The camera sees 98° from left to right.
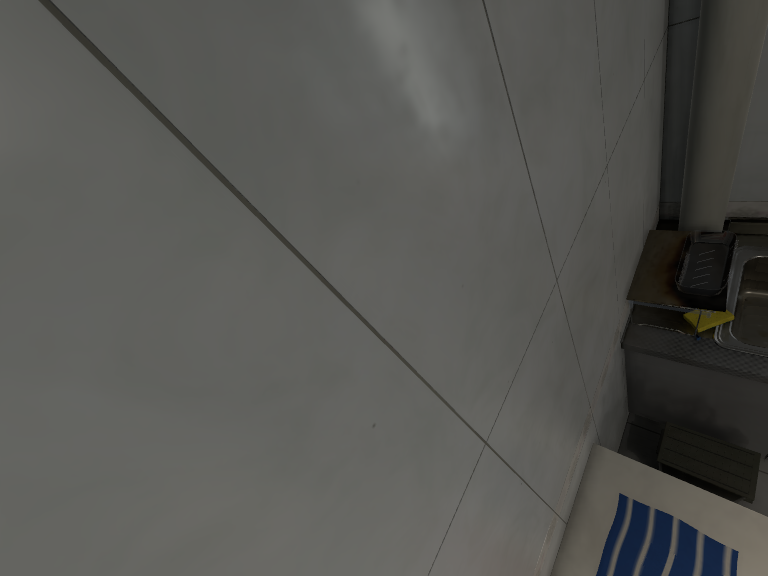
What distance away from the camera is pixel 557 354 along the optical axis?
0.660 meters

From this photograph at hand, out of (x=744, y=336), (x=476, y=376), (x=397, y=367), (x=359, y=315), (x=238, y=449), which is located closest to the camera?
(x=238, y=449)

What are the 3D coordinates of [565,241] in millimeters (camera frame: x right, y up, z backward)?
(315, 81, -583)

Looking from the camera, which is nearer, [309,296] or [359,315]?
[309,296]

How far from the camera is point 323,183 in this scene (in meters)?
0.224

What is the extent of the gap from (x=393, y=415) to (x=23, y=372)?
25.5cm

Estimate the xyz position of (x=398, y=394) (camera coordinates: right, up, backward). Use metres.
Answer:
(0.014, -0.101, -0.320)

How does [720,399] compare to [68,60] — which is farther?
[720,399]

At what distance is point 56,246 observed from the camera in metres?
0.139

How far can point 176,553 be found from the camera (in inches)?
7.69

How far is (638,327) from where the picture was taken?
1150 mm

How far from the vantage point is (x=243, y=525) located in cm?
22.4

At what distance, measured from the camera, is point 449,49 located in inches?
11.41

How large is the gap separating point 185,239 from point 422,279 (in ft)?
0.657

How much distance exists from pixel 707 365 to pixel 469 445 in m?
1.020

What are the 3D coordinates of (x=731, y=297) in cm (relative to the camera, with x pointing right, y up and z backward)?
(110.3, -3.0, -106.7)

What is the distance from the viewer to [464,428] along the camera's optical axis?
0.429 metres

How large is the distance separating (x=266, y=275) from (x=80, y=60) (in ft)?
0.396

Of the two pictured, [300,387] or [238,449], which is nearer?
[238,449]

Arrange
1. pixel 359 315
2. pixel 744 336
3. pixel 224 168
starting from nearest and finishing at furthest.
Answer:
pixel 224 168 → pixel 359 315 → pixel 744 336

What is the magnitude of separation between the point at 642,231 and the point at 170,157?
1.339m

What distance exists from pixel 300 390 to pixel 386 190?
16.4 centimetres

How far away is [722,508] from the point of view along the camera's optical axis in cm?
87.0
